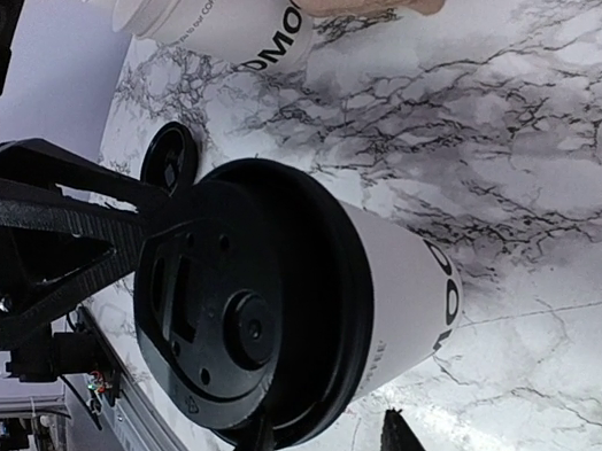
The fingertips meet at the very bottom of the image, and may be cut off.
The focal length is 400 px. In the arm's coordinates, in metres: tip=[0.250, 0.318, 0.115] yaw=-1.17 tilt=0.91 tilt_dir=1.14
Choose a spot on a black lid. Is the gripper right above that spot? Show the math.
Black lid: pixel (254, 282)
Going straight down, the gripper lands at: (327, 433)
Gap right in the image ≈ -0.008 m
Gap up in the image ≈ 0.039 m
Image right, in the arm's axes = (cos(yaw), sin(yaw)) = (cos(-1.17), sin(-1.17)) = (0.390, -0.921)
Image up, in the arm's axes = (-sin(yaw), cos(yaw)) = (0.921, 0.390)
Move = gap right × image right + gap up × image up = -0.008 × (0.390, -0.921) + 0.039 × (0.921, 0.390) = (0.033, 0.023) m
New position = tip + move = (0.250, 0.318) + (0.033, 0.023) = (0.283, 0.341) m
Distance to move = √(0.033² + 0.023²) = 0.040 m
Lined up (within 0.02 m)? 0.040 ≥ 0.02, so no
